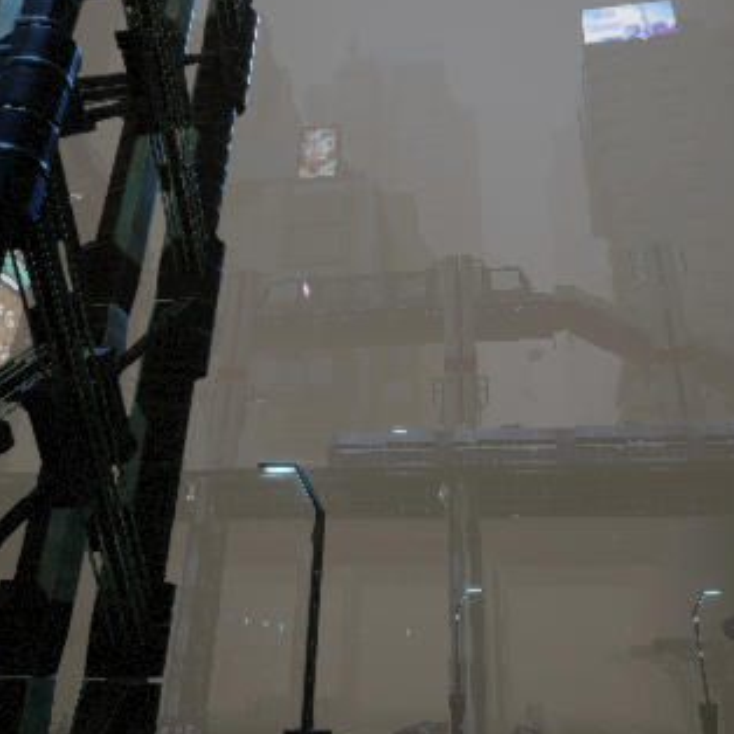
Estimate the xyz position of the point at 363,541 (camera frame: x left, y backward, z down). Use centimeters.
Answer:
(20, -5802, 1255)

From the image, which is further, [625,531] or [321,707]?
[321,707]

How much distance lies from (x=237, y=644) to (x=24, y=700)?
78503 millimetres

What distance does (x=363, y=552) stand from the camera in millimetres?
57976

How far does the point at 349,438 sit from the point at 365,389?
28125 millimetres

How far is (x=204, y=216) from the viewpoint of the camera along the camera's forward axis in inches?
278

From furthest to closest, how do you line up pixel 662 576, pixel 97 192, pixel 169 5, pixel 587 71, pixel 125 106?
pixel 587 71, pixel 662 576, pixel 97 192, pixel 169 5, pixel 125 106

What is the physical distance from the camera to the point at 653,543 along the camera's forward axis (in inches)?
2120

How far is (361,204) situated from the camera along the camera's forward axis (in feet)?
246

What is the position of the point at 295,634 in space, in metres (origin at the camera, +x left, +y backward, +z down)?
(5.09, -57.44, 18.91)

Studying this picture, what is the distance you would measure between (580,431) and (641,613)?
43274mm

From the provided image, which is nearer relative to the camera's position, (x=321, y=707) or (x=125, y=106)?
(x=125, y=106)

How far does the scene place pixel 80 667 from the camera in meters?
52.6

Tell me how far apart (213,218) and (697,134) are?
74865 mm

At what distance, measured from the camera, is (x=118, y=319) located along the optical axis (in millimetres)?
6945

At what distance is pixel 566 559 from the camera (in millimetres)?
55089

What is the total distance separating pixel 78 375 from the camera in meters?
5.02

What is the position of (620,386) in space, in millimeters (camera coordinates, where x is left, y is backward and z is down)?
(-22994, -67849, 1427)

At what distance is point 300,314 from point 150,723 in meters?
52.2

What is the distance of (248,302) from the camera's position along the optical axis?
2226 inches

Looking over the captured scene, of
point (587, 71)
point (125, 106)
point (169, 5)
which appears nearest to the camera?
point (125, 106)

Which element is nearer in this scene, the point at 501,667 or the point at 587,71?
the point at 501,667

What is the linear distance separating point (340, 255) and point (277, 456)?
20.2m
